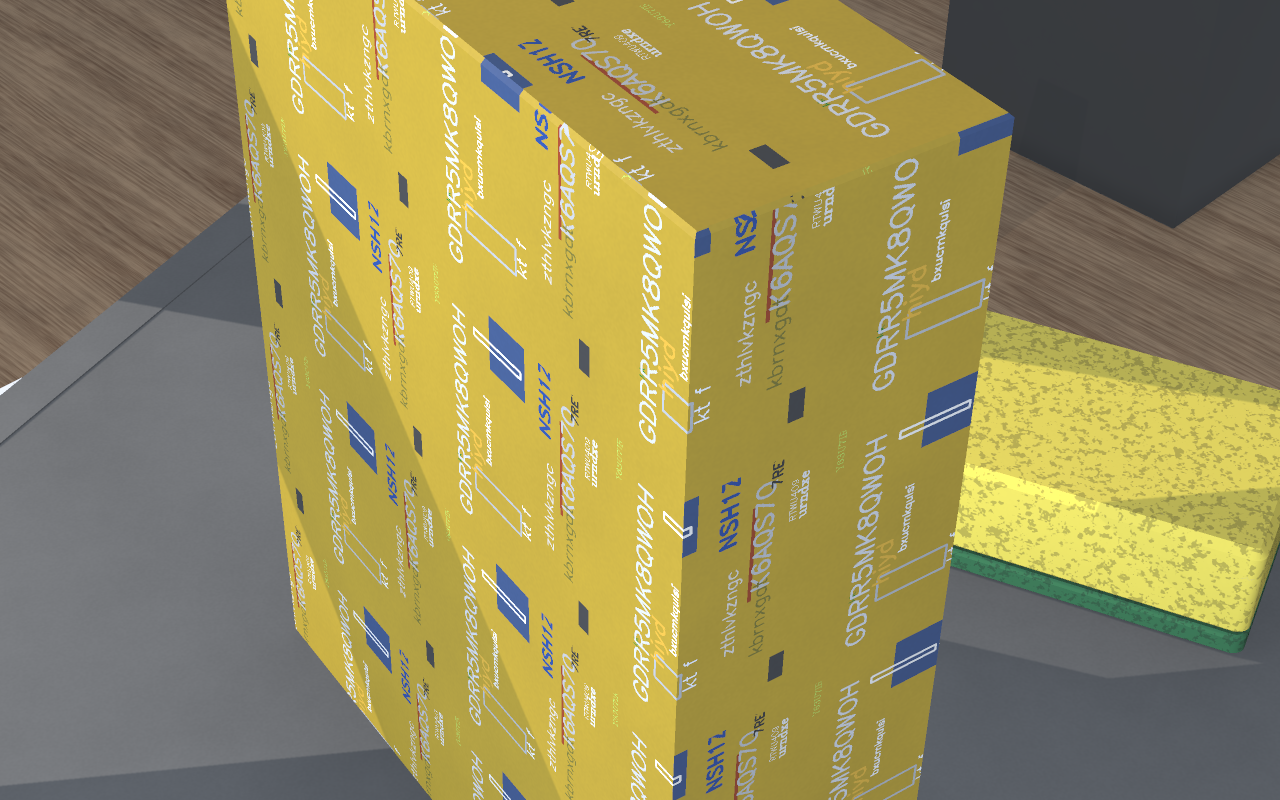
Q1. what depth is the sponge seen at x=1121, y=482 at
[a] 221 cm
[b] 52 cm
[c] 107 cm
A1. b

Q2. Distance of the surface at x=89, y=0 from the lens?
[a] 327 cm
[b] 799 cm
[c] 511 cm
[d] 1249 cm
A2. a

Q3. Give me the direct distance from the sponge seen at x=1121, y=482 to the surface at x=179, y=50.
[a] 447 cm
[b] 279 cm
[c] 716 cm
A3. b

Q4. Between the surface at x=865, y=737 and the surface at x=179, y=50, which is at greater depth?
[a] the surface at x=179, y=50
[b] the surface at x=865, y=737
A4. a

